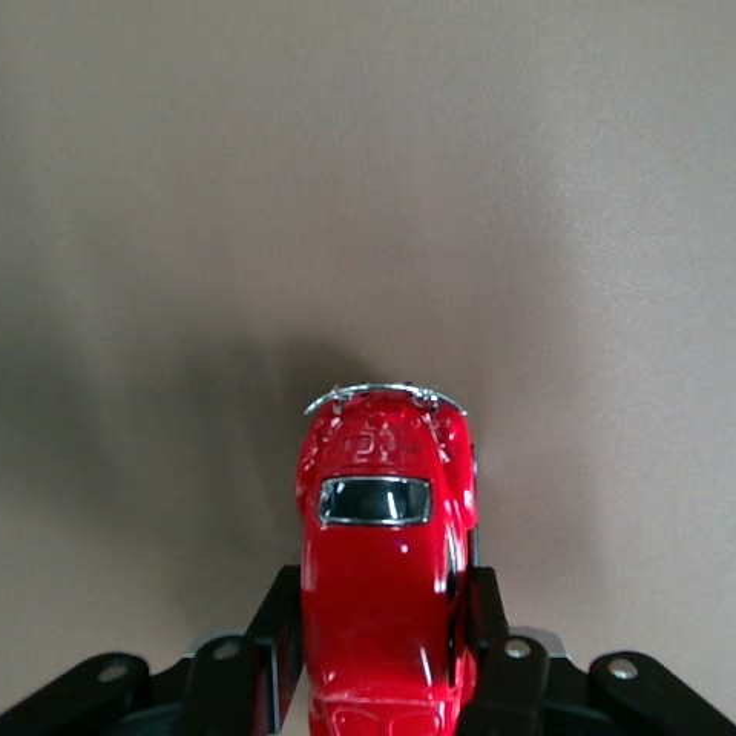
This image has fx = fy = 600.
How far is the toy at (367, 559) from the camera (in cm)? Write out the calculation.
Actual span ≈ 3.8 cm
Edge pixels: (302, 559), (469, 559)
Span in pixels = 469 - 302 = 167 px
Distance = focal length * actual span / span in pixels = 600 * 3.8 / 167 = 13.7 cm
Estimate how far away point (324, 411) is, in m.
0.144
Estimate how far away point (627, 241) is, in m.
0.144
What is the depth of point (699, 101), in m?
0.137
